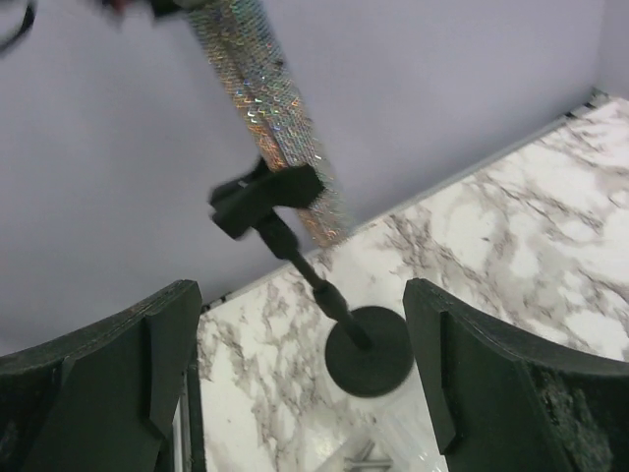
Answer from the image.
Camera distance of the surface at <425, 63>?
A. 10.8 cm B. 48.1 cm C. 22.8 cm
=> B
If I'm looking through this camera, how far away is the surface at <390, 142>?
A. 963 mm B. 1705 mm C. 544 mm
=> C
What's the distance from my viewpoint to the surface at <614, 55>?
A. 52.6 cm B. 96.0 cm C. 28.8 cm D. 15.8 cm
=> A
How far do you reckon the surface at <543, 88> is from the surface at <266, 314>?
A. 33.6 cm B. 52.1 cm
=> B
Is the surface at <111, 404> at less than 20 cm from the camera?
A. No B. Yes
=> B
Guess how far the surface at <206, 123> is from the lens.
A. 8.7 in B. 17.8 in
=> B
